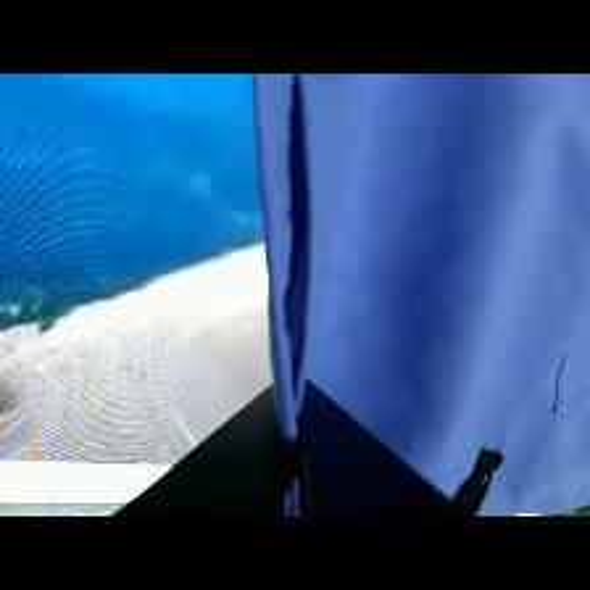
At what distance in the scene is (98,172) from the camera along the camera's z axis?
161 millimetres

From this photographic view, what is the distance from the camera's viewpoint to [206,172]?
0.569 ft

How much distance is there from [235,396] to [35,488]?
0.07m

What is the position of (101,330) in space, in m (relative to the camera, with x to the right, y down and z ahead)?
(-0.048, 0.007, 0.177)

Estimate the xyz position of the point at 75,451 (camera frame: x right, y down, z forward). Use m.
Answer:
(-0.059, 0.043, 0.186)

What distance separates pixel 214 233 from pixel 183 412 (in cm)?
5.8

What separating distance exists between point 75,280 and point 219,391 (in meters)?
0.06

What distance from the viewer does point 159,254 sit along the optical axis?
0.18 meters

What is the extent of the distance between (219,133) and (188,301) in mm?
49

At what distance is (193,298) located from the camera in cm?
18.6

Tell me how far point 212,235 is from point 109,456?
7.4cm

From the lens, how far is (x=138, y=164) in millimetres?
164

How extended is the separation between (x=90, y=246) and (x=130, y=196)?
0.02 meters

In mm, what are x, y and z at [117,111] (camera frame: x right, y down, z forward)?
(-39, -48, 158)

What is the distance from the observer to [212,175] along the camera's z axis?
17.4 centimetres

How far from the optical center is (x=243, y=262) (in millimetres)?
189

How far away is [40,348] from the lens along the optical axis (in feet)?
0.56

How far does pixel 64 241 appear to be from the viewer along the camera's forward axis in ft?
0.54
